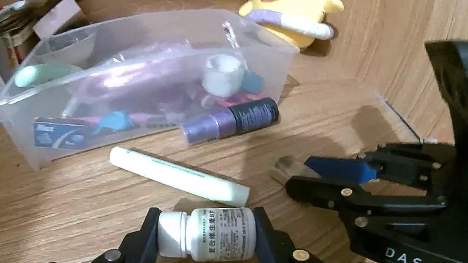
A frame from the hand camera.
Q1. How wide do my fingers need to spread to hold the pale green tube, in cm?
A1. 1.9 cm

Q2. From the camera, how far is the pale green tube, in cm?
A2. 14.8 cm

